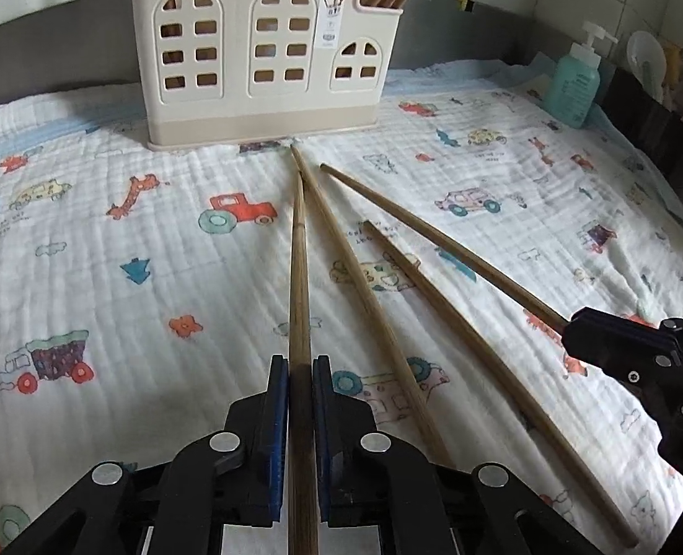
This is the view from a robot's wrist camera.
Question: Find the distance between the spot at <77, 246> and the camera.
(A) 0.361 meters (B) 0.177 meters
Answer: (B)

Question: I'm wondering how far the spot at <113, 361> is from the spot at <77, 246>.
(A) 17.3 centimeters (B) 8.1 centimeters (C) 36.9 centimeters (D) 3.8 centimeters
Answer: (B)

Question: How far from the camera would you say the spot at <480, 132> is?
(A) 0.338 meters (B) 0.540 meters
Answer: (A)

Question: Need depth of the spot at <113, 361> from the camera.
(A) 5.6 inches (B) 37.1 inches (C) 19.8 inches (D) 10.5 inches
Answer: (A)

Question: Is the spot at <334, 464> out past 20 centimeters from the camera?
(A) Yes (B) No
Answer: (B)

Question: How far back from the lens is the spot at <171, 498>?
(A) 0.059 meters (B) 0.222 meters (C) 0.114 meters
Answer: (A)

